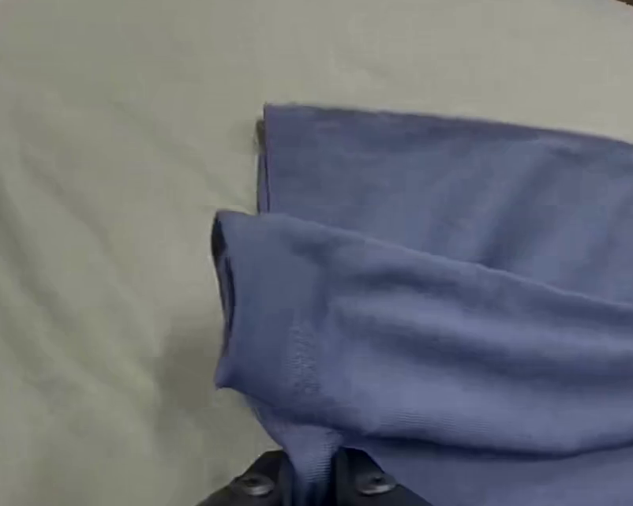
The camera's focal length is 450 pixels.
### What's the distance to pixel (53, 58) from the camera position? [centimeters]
Depth: 31.1 centimeters.

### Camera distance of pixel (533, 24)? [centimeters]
It's roughly 49.5 centimeters from the lens.

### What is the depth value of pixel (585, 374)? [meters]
0.161 meters or so.

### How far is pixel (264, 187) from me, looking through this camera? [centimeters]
The camera is 23.2 centimeters from pixel (264, 187).

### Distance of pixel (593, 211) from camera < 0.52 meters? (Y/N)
Y

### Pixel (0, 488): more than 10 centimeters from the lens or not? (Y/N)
Y

